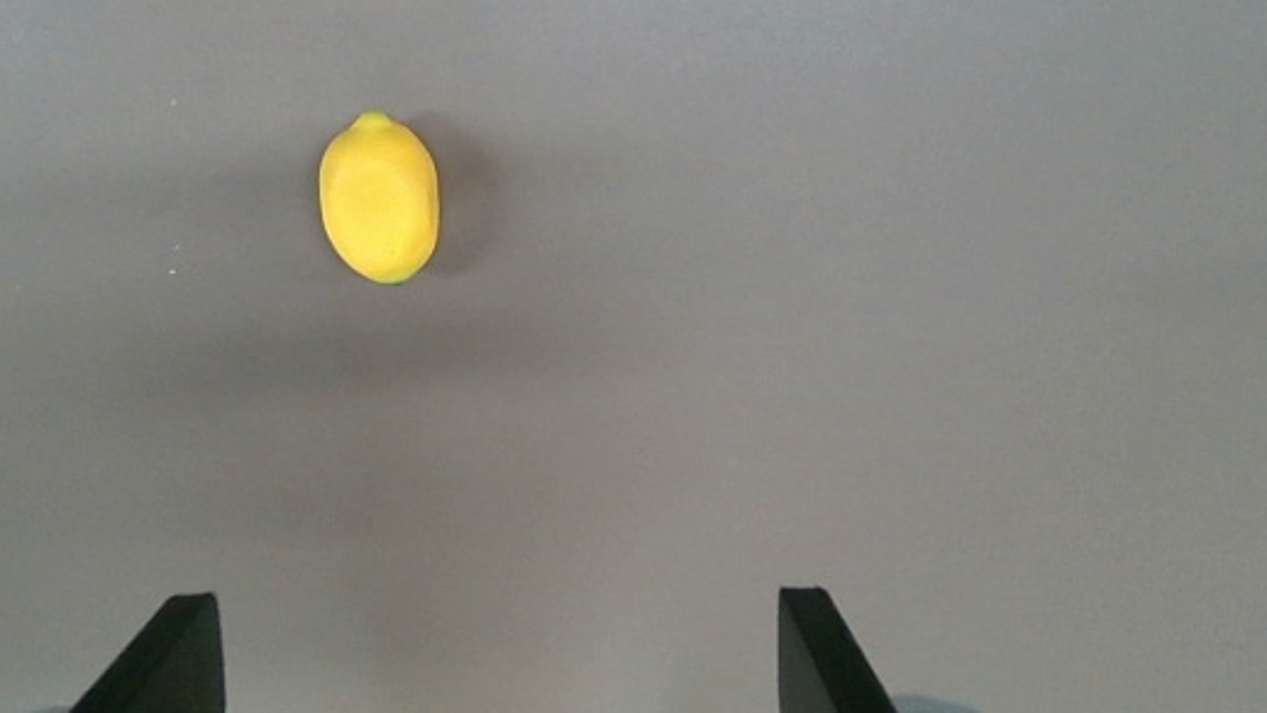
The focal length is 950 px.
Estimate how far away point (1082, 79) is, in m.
0.505
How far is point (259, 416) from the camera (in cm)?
57.0
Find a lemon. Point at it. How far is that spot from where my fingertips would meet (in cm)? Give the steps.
Where the fingertips would meet: pixel (500, 606), depth ~ 16.4 cm
Lemon: pixel (379, 196), depth ~ 48.0 cm
Ahead = object depth - fingertip depth = 48.0 - 16.4 = 31.6 cm
Right of the fingertips ~ -8.2 cm
Down from the fingertips ~ -9.3 cm
Total distance = sqrt(ahead**2 + right**2 + down**2) = sqrt(31.6**2 + (-8.2)**2 + (-9.3)**2) = 33.9 cm
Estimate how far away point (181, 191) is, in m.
0.538
